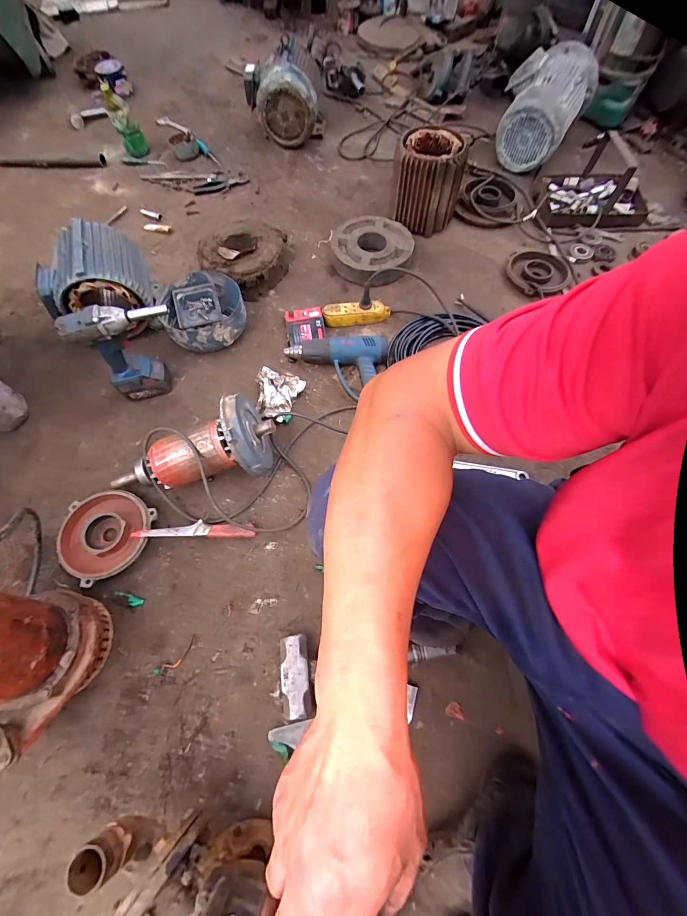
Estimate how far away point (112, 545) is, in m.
0.752
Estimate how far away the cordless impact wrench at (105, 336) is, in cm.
84.4
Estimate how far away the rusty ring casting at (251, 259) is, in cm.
110.9
